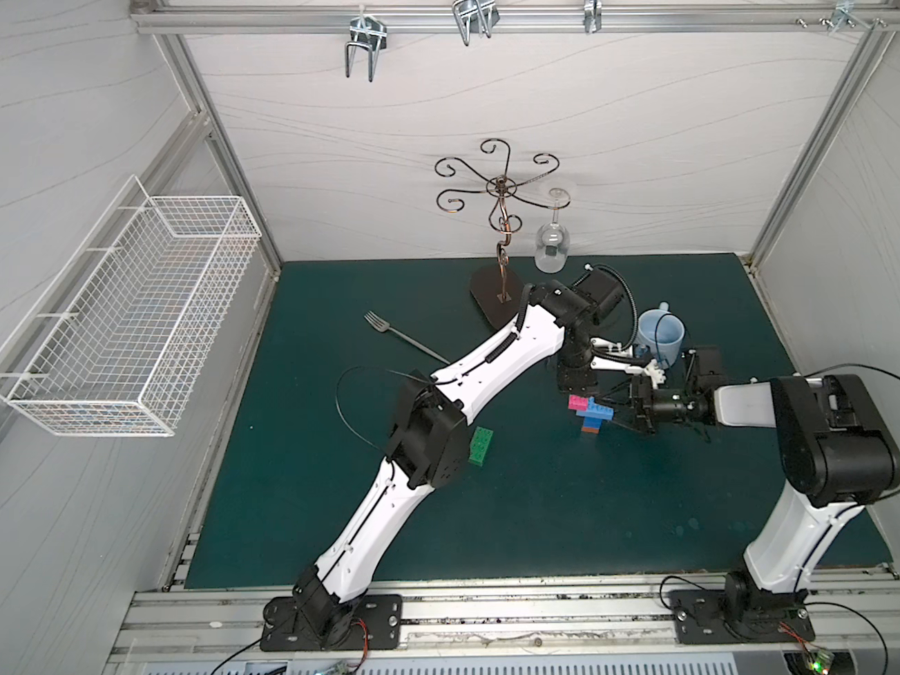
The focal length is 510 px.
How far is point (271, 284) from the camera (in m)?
1.24
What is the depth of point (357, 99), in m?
0.94
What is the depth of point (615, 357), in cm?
77.2
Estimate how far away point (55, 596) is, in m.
0.63
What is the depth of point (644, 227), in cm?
117.9
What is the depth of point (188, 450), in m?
0.92
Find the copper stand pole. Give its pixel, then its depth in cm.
(501, 190), 91.6 cm
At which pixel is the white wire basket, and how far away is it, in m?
(122, 334), 0.699 m
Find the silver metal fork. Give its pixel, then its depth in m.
(377, 322), 1.133 m
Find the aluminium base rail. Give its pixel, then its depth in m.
(856, 610), 0.681 m
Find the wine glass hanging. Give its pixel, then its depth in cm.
(552, 245), 100.1 cm
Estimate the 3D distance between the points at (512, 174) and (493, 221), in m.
0.15
